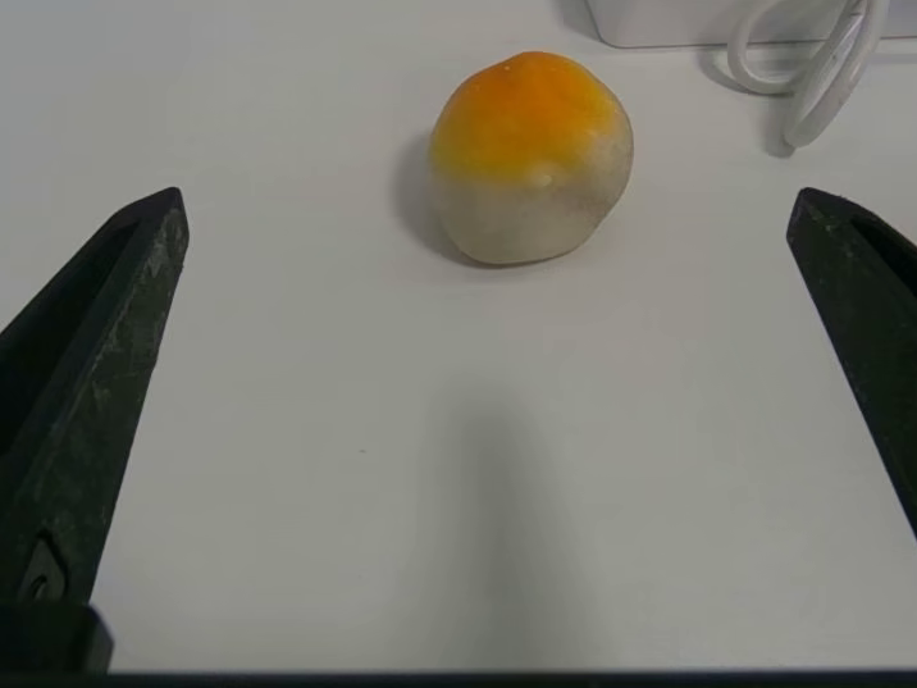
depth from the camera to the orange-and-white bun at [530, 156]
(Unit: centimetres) 21.2 cm
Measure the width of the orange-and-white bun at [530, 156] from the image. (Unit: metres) 0.055 m
